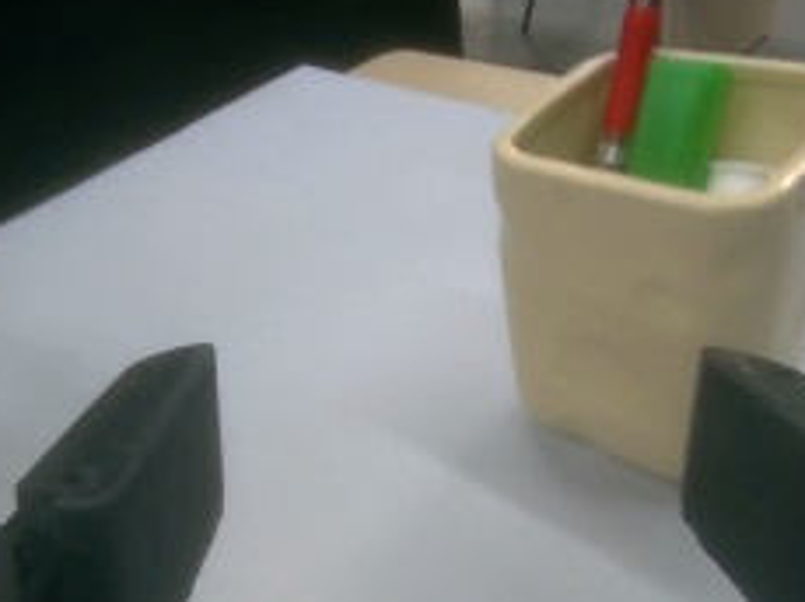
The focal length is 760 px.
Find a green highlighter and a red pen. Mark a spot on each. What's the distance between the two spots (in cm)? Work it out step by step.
Green highlighter: pixel (687, 89), depth ~ 22.9 cm
Red pen: pixel (645, 15), depth ~ 23.6 cm
Difference in the image plane ~ 2.7 cm
Depth difference = 23.6 - 22.9 = 0.7 cm
Straight-line distance = sqrt(difference in the image plane**2 + depth difference**2) = sqrt(2.7**2 + 0.7**2) = 2.8 cm
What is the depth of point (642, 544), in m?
0.239
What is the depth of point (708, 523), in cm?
9.6
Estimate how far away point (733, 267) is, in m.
0.186
